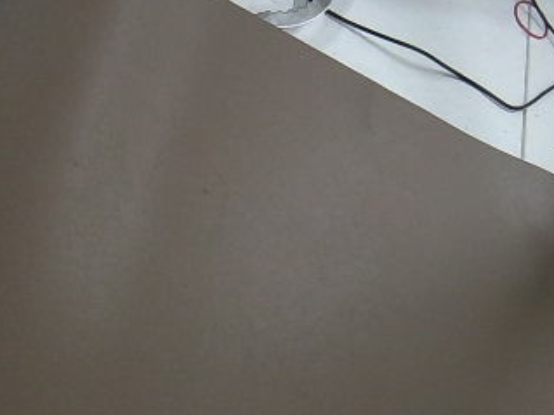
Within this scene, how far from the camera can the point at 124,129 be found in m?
0.375

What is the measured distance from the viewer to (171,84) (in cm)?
39.8

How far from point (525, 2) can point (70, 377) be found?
0.614 metres

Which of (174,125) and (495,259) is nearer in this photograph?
(174,125)

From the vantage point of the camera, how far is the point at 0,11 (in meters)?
0.369

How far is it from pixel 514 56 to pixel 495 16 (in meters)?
0.041

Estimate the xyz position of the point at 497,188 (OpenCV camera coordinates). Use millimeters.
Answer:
(133, -11, 484)

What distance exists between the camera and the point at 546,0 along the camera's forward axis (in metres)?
0.792

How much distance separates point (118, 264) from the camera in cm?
34.6

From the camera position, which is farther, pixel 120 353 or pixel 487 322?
pixel 487 322

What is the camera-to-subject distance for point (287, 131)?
421 millimetres

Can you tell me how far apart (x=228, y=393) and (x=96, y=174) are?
0.112 m

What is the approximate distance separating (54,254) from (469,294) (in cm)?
22.5

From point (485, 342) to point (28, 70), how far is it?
0.267 metres

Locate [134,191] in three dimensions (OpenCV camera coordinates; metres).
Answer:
(-0.064, -0.007, 0.364)

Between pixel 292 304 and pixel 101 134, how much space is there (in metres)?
0.117

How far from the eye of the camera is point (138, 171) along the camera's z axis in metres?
0.369

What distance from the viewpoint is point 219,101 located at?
1.337 feet

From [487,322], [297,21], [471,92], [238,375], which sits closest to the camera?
[238,375]

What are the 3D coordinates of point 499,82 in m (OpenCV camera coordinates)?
(0.194, -0.109, 0.707)

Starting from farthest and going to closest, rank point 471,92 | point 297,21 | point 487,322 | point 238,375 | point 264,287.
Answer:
point 471,92, point 297,21, point 487,322, point 264,287, point 238,375

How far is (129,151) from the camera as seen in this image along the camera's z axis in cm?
37.1
